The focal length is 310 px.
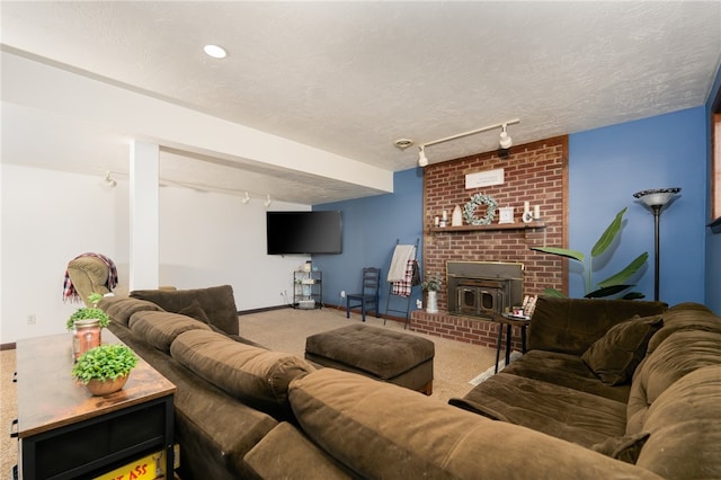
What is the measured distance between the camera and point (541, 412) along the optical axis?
135 centimetres

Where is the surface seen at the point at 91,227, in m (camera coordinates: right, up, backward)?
(-3.70, 0.18, -4.21)

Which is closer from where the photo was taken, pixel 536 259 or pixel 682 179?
pixel 682 179

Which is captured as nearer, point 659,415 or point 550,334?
point 659,415

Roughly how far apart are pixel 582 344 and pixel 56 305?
226 inches

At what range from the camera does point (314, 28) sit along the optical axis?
5.73 ft

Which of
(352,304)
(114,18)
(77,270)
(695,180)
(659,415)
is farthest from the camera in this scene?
(352,304)

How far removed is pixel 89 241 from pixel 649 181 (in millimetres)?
6609

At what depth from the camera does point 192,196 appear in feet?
17.1

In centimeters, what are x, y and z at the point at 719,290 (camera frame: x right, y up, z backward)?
(247, -34, -210)

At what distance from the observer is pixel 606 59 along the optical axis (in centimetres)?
200

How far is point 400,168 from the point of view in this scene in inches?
188

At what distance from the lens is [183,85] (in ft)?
7.68

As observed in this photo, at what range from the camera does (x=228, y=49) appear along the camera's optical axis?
192 centimetres

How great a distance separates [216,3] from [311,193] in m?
3.92

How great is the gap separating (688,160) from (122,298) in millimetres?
4861

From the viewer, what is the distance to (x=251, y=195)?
5.80 metres

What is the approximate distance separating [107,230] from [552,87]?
554 cm

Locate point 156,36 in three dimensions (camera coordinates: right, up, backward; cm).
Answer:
(-121, 120, -181)

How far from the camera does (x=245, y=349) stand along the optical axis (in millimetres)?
1060

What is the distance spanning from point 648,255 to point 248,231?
575 cm

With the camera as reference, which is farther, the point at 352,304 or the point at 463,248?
the point at 352,304

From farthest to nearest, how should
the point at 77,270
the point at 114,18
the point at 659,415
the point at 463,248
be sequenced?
the point at 463,248 → the point at 77,270 → the point at 114,18 → the point at 659,415
